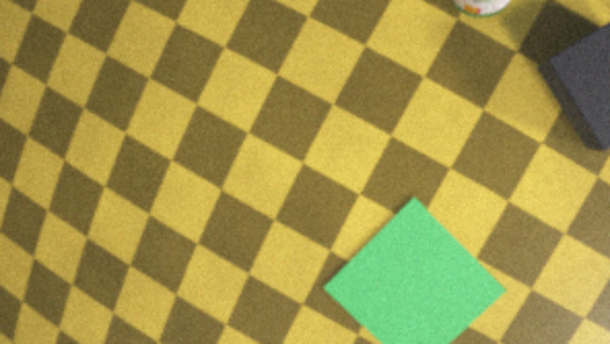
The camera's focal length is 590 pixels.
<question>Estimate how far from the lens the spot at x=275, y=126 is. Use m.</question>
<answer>0.412</answer>
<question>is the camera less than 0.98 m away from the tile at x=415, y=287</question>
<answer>yes</answer>
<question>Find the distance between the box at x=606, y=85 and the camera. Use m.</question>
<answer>0.310</answer>
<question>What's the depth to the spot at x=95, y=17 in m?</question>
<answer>0.442</answer>
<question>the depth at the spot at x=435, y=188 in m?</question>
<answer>0.388</answer>
